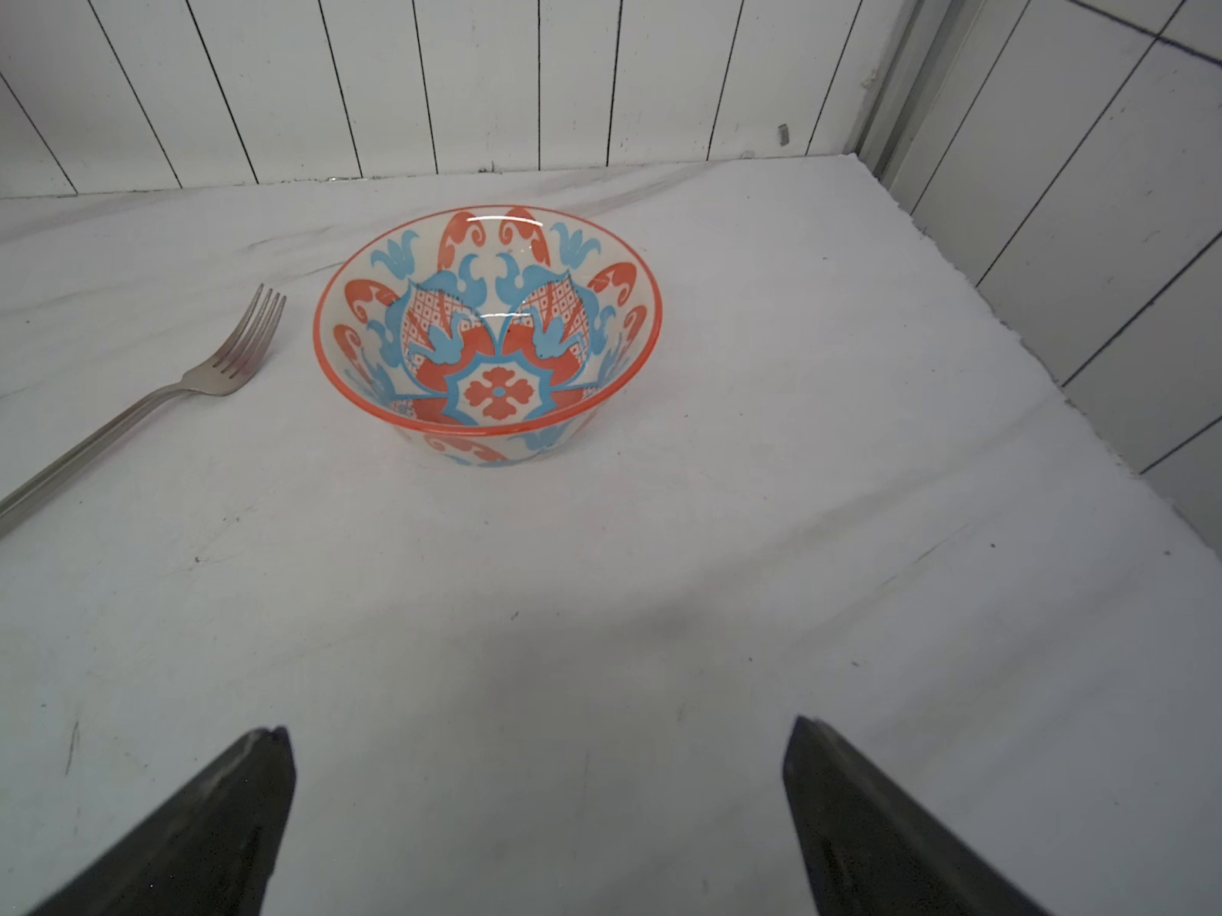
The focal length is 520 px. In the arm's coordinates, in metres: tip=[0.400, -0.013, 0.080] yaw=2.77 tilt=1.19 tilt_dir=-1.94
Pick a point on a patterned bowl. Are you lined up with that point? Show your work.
Patterned bowl: pixel (483, 332)
Going straight down, the gripper lands at: (537, 821)
Offset right in the picture ≈ -0.026 m
Offset up in the picture ≈ 0.174 m
Picture right, in the arm's axes = (cos(yaw), sin(yaw)) = (cos(2.77), sin(2.77)) = (-0.932, 0.363)
Picture up, in the arm's axes = (-sin(yaw), cos(yaw)) = (-0.363, -0.932)
Move = offset right × picture right + offset up × picture up = -0.026 × (-0.932, 0.363) + 0.174 × (-0.363, -0.932) = (-0.039, -0.172) m
Target = tip + move = (0.400, -0.013) + (-0.039, -0.172) = (0.361, -0.185) m
Distance to move = √((-0.039)² + (-0.172)²) = 0.176 m
Lined up (within 0.02 m)? 0.176 ≥ 0.02, so no
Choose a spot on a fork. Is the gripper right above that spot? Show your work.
Fork: pixel (226, 370)
Going straight down, the gripper lands at: (537, 821)
Offset right in the picture ≈ -0.146 m
Offset up in the picture ≈ 0.162 m
Picture right, in the arm's axes = (cos(yaw), sin(yaw)) = (cos(2.77), sin(2.77)) = (-0.932, 0.363)
Picture up, in the arm's axes = (-sin(yaw), cos(yaw)) = (-0.363, -0.932)
Move = offset right × picture right + offset up × picture up = -0.146 × (-0.932, 0.363) + 0.162 × (-0.363, -0.932) = (0.077, -0.204) m
Target = tip + move = (0.400, -0.013) + (0.077, -0.204) = (0.477, -0.217) m
Distance to move = √(0.077² + (-0.204)²) = 0.218 m
Lined up (within 0.02 m)? 0.218 ≥ 0.02, so no
